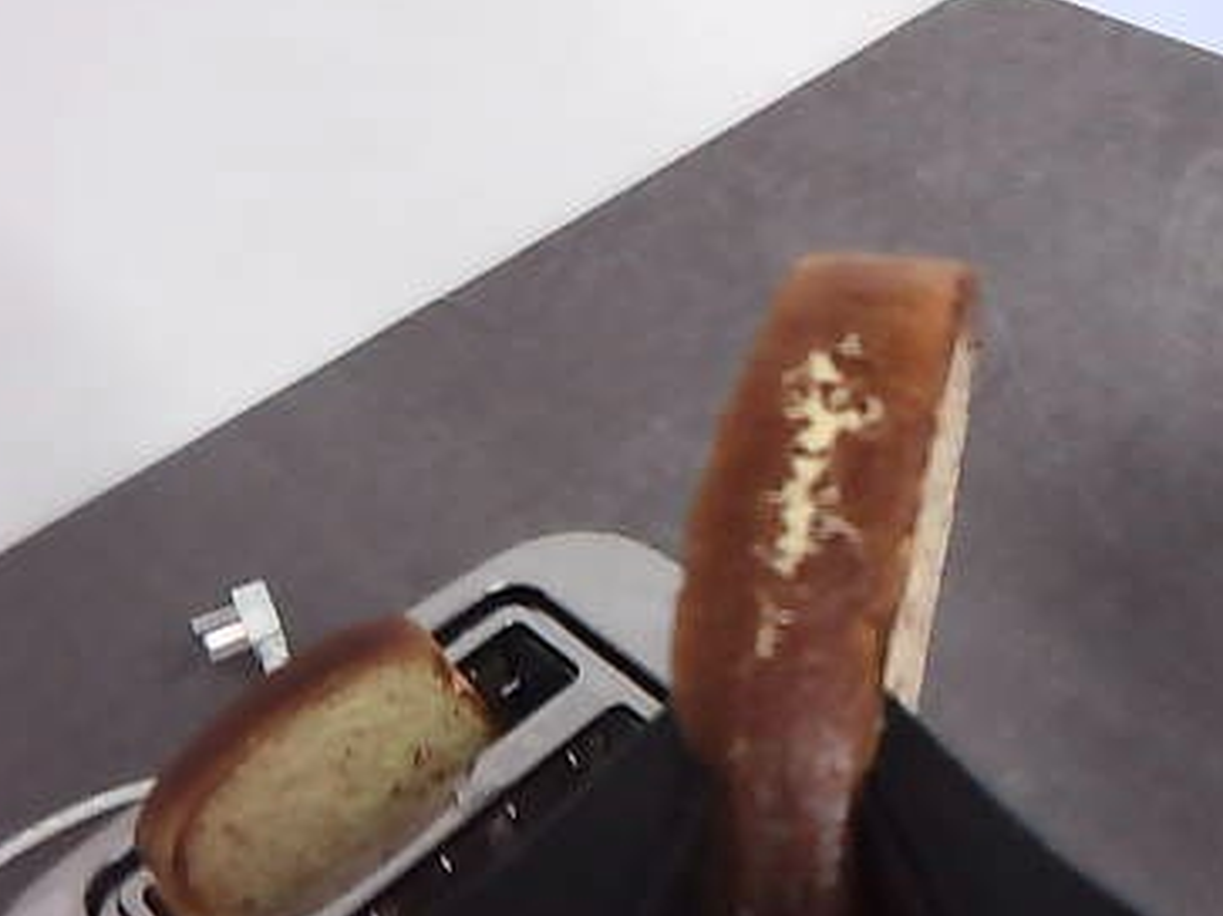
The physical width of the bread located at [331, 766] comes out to 6.4 cm.
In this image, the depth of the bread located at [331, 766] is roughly 46.1 cm.
